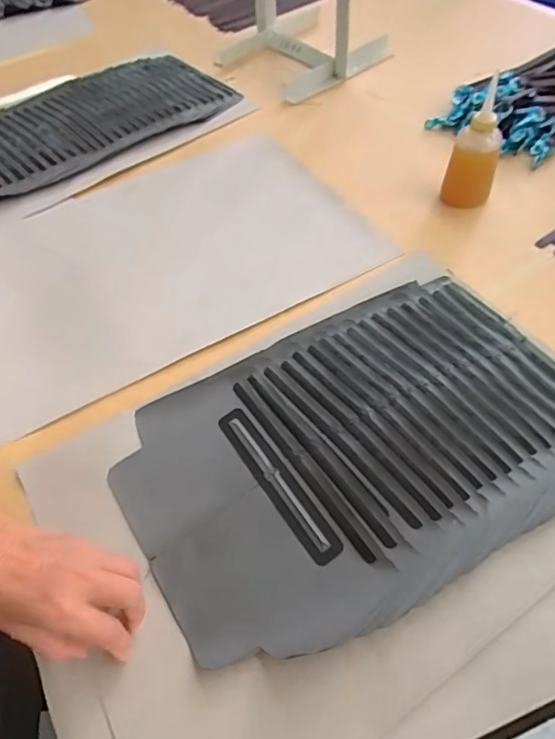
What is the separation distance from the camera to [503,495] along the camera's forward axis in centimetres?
44.8

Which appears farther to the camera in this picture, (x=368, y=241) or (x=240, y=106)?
(x=240, y=106)

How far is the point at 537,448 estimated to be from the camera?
18.64 inches

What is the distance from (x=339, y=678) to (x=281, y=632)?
5.4 centimetres

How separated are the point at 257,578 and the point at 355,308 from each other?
318mm

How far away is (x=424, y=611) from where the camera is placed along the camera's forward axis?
1.290 ft

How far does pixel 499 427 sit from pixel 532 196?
0.383 metres

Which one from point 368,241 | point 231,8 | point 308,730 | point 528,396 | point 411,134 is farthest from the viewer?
point 231,8

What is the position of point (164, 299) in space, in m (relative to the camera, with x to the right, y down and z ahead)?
(-0.144, -0.090, 0.629)

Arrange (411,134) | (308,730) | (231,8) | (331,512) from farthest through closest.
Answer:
(231,8)
(411,134)
(331,512)
(308,730)

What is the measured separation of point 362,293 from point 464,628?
1.195 feet

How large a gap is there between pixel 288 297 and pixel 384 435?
0.213 m

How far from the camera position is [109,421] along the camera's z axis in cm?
52.3

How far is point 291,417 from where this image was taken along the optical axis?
1.645 feet

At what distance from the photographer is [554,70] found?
2.630ft

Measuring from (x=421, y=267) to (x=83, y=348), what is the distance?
44.4 cm

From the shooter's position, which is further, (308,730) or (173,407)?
(173,407)

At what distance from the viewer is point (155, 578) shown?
0.431m

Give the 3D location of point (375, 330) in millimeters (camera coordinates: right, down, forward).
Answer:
(113, -45, 568)

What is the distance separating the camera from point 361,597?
16.03 inches

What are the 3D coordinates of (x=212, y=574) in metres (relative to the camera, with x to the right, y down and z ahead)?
(-0.057, 0.180, 0.433)

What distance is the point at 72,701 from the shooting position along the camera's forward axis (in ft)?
1.251

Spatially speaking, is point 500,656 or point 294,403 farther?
point 294,403
